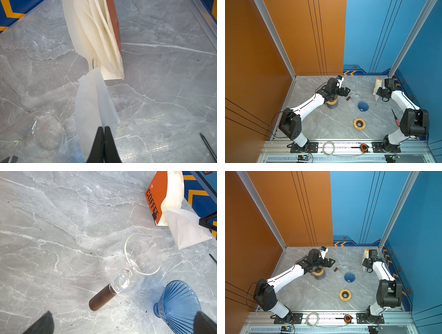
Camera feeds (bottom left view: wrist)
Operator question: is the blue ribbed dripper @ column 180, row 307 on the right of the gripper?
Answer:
yes
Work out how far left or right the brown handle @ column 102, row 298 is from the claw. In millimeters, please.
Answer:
left 35 mm
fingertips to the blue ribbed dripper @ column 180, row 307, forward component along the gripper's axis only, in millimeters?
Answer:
148 mm
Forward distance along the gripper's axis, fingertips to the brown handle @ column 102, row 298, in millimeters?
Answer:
112 mm
